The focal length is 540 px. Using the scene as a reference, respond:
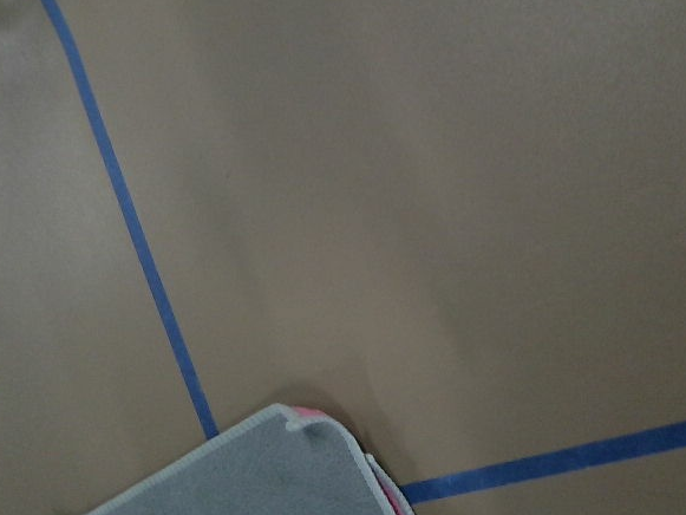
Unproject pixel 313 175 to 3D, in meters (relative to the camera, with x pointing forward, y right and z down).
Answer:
(0.275, -0.015, -0.042)

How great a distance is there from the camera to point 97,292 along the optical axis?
13.57 inches

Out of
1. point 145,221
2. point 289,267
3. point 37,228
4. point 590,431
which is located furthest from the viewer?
point 37,228

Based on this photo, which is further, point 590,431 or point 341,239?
point 341,239

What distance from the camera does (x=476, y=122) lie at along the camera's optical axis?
24.0cm

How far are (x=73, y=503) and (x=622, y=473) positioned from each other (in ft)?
1.111

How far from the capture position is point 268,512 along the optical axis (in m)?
0.301

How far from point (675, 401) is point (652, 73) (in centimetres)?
12.9

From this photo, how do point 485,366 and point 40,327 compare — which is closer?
point 485,366

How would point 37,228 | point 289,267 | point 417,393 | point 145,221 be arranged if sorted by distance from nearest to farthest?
1. point 417,393
2. point 289,267
3. point 145,221
4. point 37,228

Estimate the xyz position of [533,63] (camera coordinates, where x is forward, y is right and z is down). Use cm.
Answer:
(22.9, 8.0, -8.2)

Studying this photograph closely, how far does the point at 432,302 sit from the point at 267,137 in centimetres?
12.1

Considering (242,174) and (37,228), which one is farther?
(37,228)

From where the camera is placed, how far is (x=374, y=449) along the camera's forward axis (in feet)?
0.896

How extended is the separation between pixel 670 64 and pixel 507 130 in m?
0.064

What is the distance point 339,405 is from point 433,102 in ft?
0.512

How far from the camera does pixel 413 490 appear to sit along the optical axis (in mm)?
266

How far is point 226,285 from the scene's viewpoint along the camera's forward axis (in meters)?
0.303

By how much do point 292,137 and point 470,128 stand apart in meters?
0.091

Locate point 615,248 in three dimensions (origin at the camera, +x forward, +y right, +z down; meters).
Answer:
(0.221, 0.111, -0.004)

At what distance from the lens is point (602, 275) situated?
0.224m

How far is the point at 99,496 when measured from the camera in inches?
14.08

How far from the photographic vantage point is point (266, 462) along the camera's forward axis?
0.301 meters
